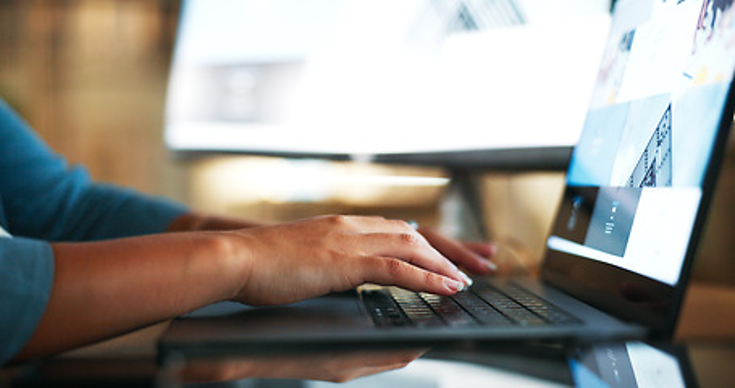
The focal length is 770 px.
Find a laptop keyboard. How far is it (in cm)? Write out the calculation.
Location: (462, 307)
Edge pixels: (365, 306), (579, 320)
Size in the image = sqrt((579 - 365)^2 + (320 - 306)^2) = 214 px
Physical size: about 14.5 cm
Depth = focal length * physical size / size in the image = 770 * 14.5 / 214 = 52.2 cm
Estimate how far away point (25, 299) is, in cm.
41.3
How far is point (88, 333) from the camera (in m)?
0.427
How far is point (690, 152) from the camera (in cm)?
48.8
